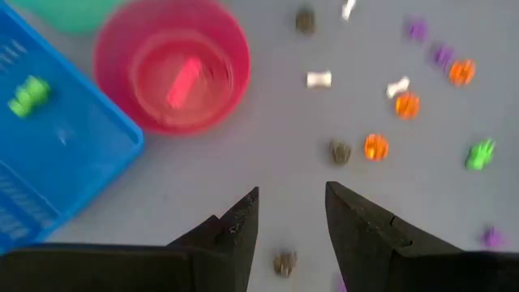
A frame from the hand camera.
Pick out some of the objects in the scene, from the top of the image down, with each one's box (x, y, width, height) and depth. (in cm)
- blue plastic tray: [0, 0, 144, 254], 22.1 cm
- red bowl: [94, 0, 157, 135], 24.2 cm
- brown small toy: [296, 6, 19, 29], 25.9 cm
- purple small toy: [407, 18, 21, 24], 28.9 cm
- purple small toy: [434, 45, 20, 26], 28.9 cm
- red plastic piece: [167, 58, 34, 51], 24.0 cm
- orange pumpkin toy: [449, 59, 27, 28], 29.0 cm
- white toy bone: [307, 71, 25, 17], 26.3 cm
- white toy bone: [387, 76, 23, 23], 27.7 cm
- orange pumpkin toy: [395, 92, 25, 28], 27.4 cm
- orange pumpkin toy: [364, 134, 24, 27], 26.6 cm
- green toy hand: [465, 139, 30, 31], 27.3 cm
- brown small toy: [329, 140, 22, 25], 25.6 cm
- purple small toy: [482, 227, 23, 21], 27.3 cm
- brown small toy: [273, 252, 24, 25], 23.8 cm

